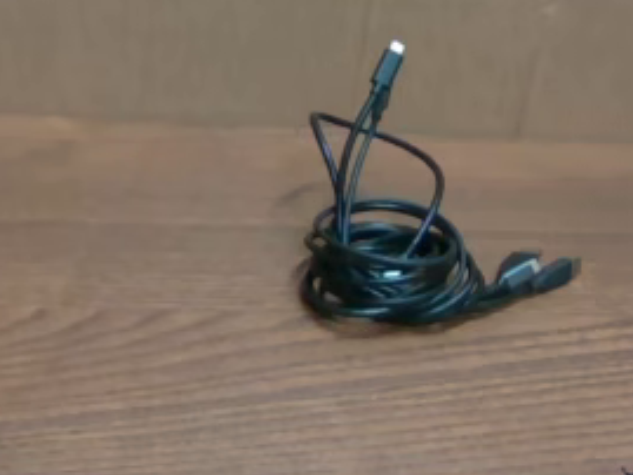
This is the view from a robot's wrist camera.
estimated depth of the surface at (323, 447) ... 33.0 cm
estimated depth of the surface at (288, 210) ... 50.5 cm
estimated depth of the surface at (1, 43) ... 55.6 cm
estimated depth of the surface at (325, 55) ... 60.3 cm
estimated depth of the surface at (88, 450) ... 31.0 cm
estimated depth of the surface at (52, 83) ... 57.7 cm
